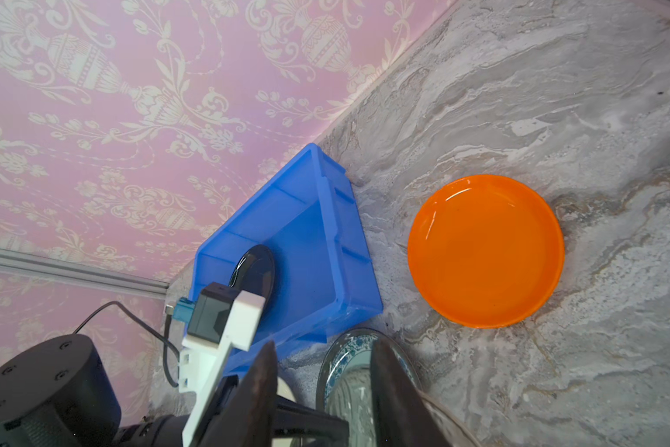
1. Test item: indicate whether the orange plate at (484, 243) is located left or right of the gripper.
right
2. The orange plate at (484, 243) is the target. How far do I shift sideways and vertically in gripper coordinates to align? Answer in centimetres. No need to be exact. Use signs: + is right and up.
+18, -11
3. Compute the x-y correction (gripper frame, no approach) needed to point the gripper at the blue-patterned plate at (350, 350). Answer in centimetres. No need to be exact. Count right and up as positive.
+4, -26
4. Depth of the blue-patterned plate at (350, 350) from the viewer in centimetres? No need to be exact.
38
